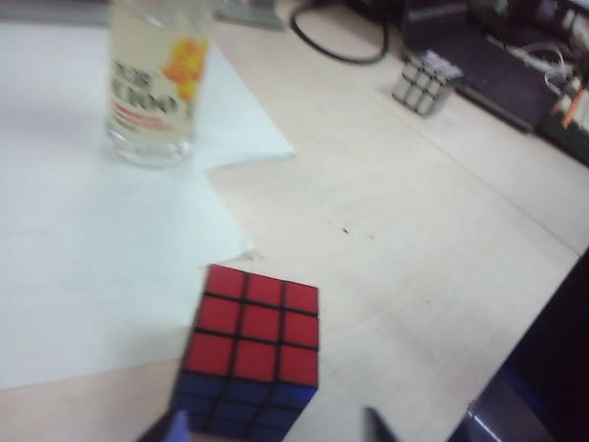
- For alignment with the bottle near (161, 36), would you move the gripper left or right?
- Left
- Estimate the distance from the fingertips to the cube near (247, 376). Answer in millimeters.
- 89 millimeters
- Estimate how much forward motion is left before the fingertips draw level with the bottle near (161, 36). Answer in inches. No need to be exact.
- 9 inches
